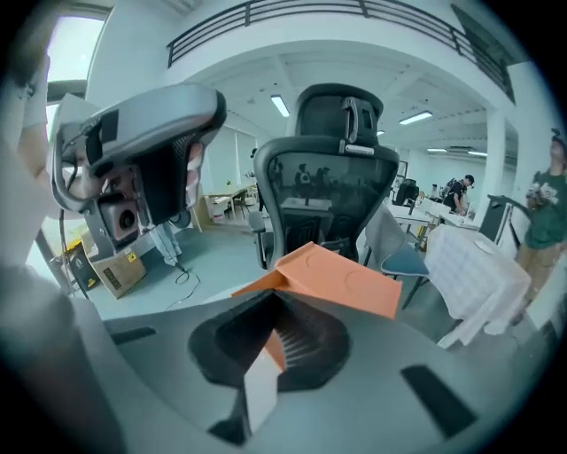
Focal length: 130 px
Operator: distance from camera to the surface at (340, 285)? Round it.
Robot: 24 centimeters, roughly.
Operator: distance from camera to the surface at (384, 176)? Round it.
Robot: 38 centimeters, roughly.
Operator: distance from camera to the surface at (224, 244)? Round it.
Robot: 203 centimeters, roughly.
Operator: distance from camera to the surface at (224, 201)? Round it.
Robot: 317 centimeters, roughly.
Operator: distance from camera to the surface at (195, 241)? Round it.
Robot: 207 centimeters, roughly.
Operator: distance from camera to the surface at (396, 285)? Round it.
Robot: 21 centimeters, roughly.
